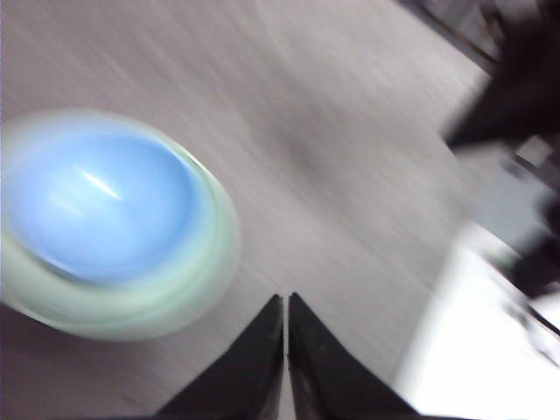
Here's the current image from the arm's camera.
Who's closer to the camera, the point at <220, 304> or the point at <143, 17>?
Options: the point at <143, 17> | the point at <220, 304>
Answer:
the point at <220, 304>
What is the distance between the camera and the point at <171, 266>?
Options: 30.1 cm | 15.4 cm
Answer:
30.1 cm
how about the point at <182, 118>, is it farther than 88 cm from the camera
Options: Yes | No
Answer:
No
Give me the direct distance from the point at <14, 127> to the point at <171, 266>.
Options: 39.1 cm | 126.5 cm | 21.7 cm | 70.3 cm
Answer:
21.7 cm
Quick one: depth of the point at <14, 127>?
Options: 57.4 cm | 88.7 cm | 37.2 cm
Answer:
37.2 cm
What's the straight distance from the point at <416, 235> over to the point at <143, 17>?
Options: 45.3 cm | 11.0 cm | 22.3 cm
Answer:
45.3 cm
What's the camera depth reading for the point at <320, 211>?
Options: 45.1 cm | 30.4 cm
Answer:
45.1 cm
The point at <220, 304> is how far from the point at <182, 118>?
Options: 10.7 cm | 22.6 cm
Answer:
22.6 cm
